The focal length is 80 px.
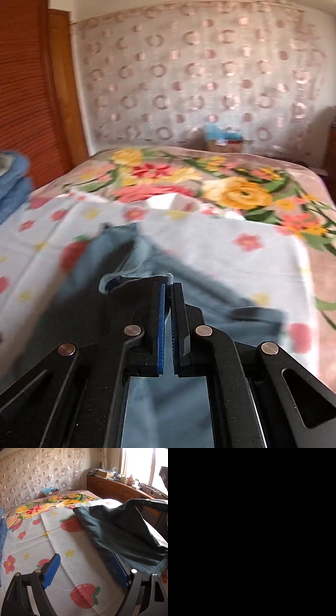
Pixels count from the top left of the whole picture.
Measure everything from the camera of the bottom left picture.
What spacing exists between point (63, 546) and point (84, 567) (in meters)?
0.067

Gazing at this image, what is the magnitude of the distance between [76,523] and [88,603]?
0.205m

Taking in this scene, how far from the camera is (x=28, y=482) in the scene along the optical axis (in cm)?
113.8

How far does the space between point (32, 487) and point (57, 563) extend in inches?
74.73

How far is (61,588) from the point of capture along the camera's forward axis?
0.364 ft

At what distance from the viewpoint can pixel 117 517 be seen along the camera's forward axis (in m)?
0.212

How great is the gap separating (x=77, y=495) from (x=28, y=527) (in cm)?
101.8

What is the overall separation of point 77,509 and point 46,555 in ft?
0.542

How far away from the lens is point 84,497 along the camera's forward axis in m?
1.049

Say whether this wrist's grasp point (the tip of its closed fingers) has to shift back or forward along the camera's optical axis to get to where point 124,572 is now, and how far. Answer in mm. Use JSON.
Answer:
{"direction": "back", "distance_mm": 62}

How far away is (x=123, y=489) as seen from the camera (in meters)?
1.103

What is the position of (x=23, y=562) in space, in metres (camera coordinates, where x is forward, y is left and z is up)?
(0.137, 0.141, -0.068)

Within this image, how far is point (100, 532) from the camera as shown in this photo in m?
0.194

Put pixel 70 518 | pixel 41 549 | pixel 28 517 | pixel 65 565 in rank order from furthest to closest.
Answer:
pixel 28 517, pixel 70 518, pixel 41 549, pixel 65 565

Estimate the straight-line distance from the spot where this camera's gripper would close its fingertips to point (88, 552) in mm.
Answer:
38

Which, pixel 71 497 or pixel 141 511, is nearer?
pixel 71 497

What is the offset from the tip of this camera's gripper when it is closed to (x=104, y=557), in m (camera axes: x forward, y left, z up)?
(0.026, -0.039, -0.011)

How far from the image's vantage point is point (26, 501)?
1.372m

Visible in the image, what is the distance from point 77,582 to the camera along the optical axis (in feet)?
0.396

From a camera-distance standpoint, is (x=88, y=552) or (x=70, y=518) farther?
(x=70, y=518)

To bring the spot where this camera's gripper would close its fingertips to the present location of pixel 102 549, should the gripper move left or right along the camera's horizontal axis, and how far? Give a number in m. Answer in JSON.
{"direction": "right", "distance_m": 0.037}

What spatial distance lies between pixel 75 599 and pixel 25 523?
0.279 meters

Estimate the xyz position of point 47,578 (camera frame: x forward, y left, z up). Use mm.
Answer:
(65, 38, -47)

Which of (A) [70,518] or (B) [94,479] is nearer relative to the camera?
(A) [70,518]

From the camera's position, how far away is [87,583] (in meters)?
0.120

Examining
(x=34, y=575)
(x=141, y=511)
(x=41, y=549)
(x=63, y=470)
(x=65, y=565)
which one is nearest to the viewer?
(x=34, y=575)

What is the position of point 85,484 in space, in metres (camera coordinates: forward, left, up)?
(1.878, -0.023, 1.262)
